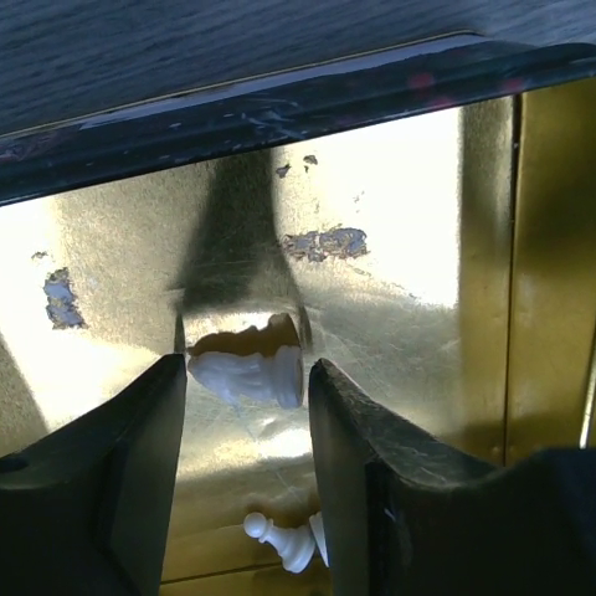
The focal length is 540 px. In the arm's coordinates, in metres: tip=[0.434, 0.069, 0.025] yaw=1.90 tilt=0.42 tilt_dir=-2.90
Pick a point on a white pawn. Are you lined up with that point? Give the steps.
White pawn: pixel (288, 537)
Going straight down, the gripper lands at: (242, 358)
Error right in the image ≈ 0.015 m
Error up in the image ≈ -0.071 m
Image right, in the arm's axes = (cos(yaw), sin(yaw)) = (cos(1.90), sin(1.90)) = (-0.323, 0.946)
Image up, in the arm's axes = (-sin(yaw), cos(yaw)) = (-0.946, -0.323)
Move = error right · image right + error up · image up = 0.015 · (-0.323, 0.946) + (-0.071) · (-0.946, -0.323) = (0.062, 0.037) m
New position = tip + move = (0.434, 0.069) + (0.062, 0.037) = (0.496, 0.106) m
Length of the move = √(0.062² + 0.037²) = 0.072 m
Lined up (within 0.02 m)? 0.072 ≥ 0.02, so no
